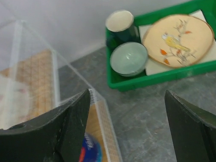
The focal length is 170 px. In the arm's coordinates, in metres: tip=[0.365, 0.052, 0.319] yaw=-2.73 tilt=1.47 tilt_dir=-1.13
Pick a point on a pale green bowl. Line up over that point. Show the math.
Pale green bowl: at (129, 58)
Going straight down, the gripper lands at: (167, 149)
Error right in the image: about -0.073 m
Error up in the image: about 0.240 m
Image right, in the arm's axes = (cos(yaw), sin(yaw)) = (cos(-2.73), sin(-2.73)) = (-0.916, -0.400)
Image up, in the arm's axes = (-sin(yaw), cos(yaw)) = (0.400, -0.916)
Move = error right * image right + error up * image up = -0.073 * (-0.916, -0.400) + 0.240 * (0.400, -0.916) = (0.163, -0.191) m
Target = tip + move = (0.365, 0.052) + (0.163, -0.191) = (0.528, -0.139) m
Distance to move = sqrt(0.163^2 + (-0.191)^2) = 0.251 m
Lined up before the move (within 0.02 m)? 0.251 >= 0.02, so no
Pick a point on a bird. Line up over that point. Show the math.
Bird: at (178, 40)
Going straight down, the gripper lands at: (167, 149)
Error right in the image: about 0.076 m
Error up in the image: about 0.295 m
Image right, in the arm's axes = (cos(yaw), sin(yaw)) = (cos(-2.73), sin(-2.73)) = (-0.916, -0.400)
Image up, in the arm's axes = (-sin(yaw), cos(yaw)) = (0.400, -0.916)
Move = error right * image right + error up * image up = 0.076 * (-0.916, -0.400) + 0.295 * (0.400, -0.916) = (0.048, -0.301) m
Target = tip + move = (0.365, 0.052) + (0.048, -0.301) = (0.413, -0.249) m
Distance to move = sqrt(0.048^2 + (-0.301)^2) = 0.305 m
Lined up before the move (within 0.02 m)? 0.305 >= 0.02, so no
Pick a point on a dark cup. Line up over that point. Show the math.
Dark cup: at (120, 24)
Going straight down, the gripper lands at: (167, 149)
Error right in the image: about -0.080 m
Error up in the image: about 0.325 m
Image right, in the arm's axes = (cos(yaw), sin(yaw)) = (cos(-2.73), sin(-2.73)) = (-0.916, -0.400)
Image up, in the arm's axes = (-sin(yaw), cos(yaw)) = (0.400, -0.916)
Move = error right * image right + error up * image up = -0.080 * (-0.916, -0.400) + 0.325 * (0.400, -0.916) = (0.203, -0.266) m
Target = tip + move = (0.365, 0.052) + (0.203, -0.266) = (0.568, -0.214) m
Distance to move = sqrt(0.203^2 + (-0.266)^2) = 0.335 m
Lined up before the move (within 0.02 m)? 0.335 >= 0.02, so no
